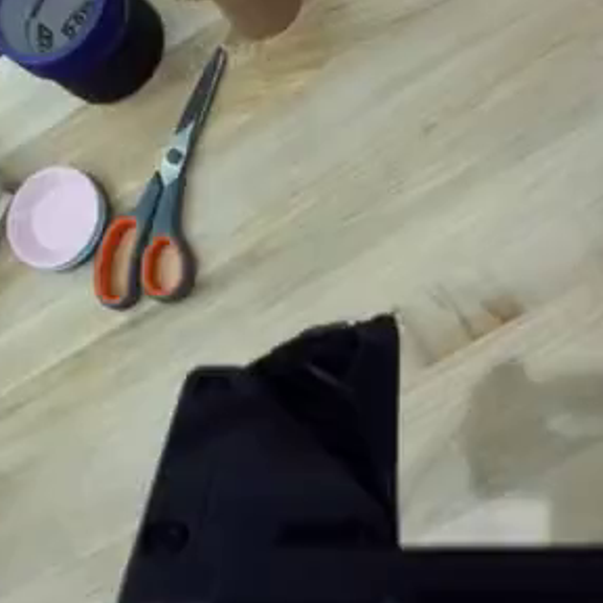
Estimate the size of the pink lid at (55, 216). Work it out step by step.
Physical size ≈ 7.9 cm
Endpoints: (55, 166), (55, 269)
Size in the image = 269 − 166 = 103 px
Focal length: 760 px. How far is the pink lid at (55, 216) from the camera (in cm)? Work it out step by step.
Depth = focal length × physical size ÷ size in the image = 760 × 7.9 ÷ 103 = 58.3 cm
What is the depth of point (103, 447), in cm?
54.3
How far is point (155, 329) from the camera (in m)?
0.552
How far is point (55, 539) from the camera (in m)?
0.538
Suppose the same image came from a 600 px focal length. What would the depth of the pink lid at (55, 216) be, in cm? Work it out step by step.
Depth = focal length × physical size ÷ size in the image = 600 × 7.9 ÷ 103 = 46.0 cm
